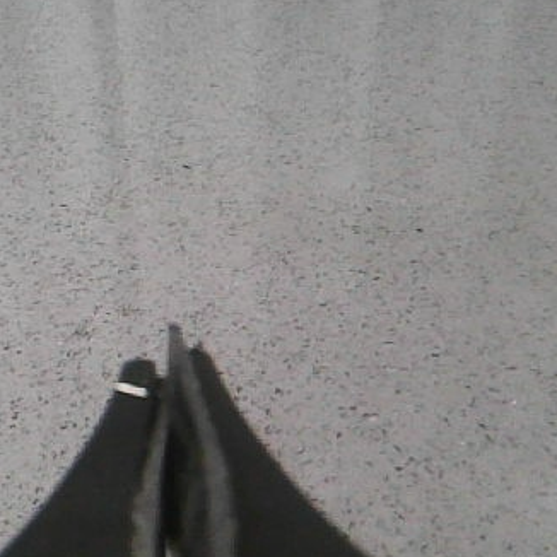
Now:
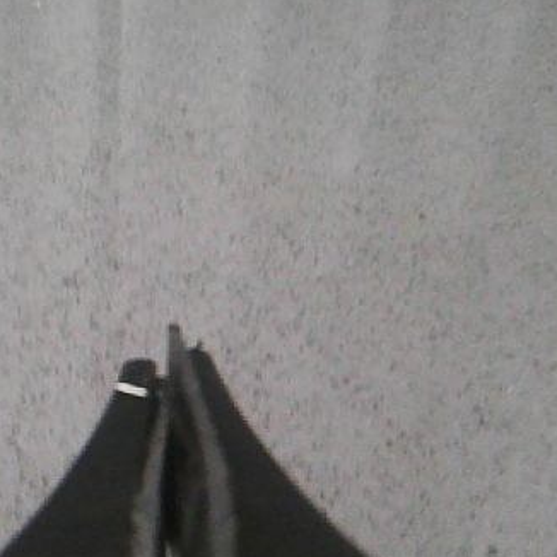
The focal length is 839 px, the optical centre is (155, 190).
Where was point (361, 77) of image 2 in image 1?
[352, 90]
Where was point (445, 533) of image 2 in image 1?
[457, 556]
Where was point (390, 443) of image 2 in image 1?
[400, 469]
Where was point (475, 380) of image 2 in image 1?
[480, 396]
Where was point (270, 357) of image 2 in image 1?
[279, 391]
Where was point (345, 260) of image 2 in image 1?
[347, 284]
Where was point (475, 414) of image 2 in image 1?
[481, 431]
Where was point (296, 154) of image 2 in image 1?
[293, 177]
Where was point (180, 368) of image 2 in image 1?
on the gripper
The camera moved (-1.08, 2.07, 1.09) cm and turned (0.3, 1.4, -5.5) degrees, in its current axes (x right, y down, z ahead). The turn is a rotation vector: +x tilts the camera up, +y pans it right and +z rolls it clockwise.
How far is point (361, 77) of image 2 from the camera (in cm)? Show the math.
In image 1: (352, 90)
Lens distortion: small
With the camera's turn undone = (352, 90) rotated by (-0.3, -1.4, 5.5) degrees = (339, 113)
Parallax in y = 113 - 77 = 36 px
Pixels from centre = 113 - 190 = -77 px
Depth = (focal length * move down - pixels from centre * move ahead) / parallax = (839 * 2.07 - (-77) * 1.09) / 36 = (1736.73 - (-83.93)) / 36 = 1820.66 / 36 = 50.6 cm
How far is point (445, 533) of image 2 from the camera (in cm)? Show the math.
In image 1: (457, 556)
Lens distortion: small
With the camera's turn undone = (457, 556) rotated by (-0.3, -1.4, 5.5) degrees = (398, 584)
Parallax in y = 584 - 533 = 51 px
Pixels from centre = 584 - 190 = 394 px
Depth = (focal length * move down - pixels from centre * move ahead) / parallax = (839 * 2.07 - 394 * 1.09) / 51 = (1736.73 - 429.46) / 51 = 1307.27 / 51 = 25.6 cm
